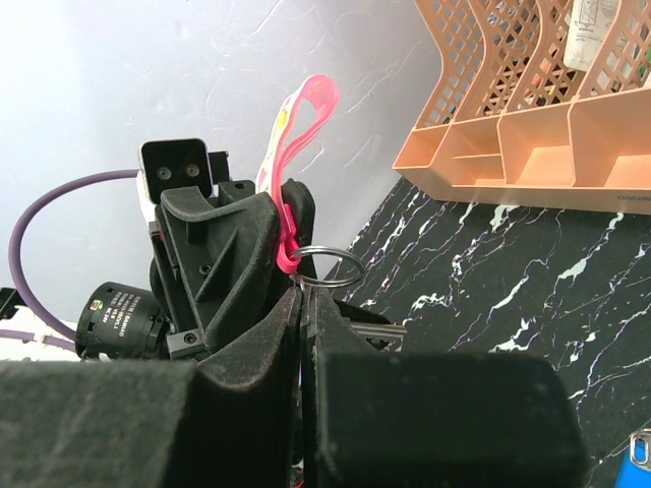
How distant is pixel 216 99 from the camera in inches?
24.49

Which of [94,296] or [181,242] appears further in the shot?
[94,296]

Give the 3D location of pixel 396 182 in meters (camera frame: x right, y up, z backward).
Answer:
(0.126, 0.118, -0.723)

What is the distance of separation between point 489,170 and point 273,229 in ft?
1.35

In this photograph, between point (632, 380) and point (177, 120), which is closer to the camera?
point (632, 380)

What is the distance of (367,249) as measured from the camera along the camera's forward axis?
69.2 cm

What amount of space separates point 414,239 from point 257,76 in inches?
13.78

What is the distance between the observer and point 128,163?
0.63m

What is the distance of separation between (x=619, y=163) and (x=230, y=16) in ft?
1.75

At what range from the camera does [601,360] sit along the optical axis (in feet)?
1.06

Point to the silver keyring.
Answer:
(331,268)

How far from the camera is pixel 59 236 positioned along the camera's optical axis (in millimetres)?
644

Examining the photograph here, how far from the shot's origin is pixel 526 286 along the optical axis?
1.343ft

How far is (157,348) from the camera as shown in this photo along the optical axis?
0.26 metres

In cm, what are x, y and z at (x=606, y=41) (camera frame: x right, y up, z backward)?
(25.3, 18.7, -35.7)

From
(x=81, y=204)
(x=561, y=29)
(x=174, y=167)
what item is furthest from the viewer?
(x=81, y=204)

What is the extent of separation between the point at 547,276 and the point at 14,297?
1.688 ft

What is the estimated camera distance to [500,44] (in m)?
0.51
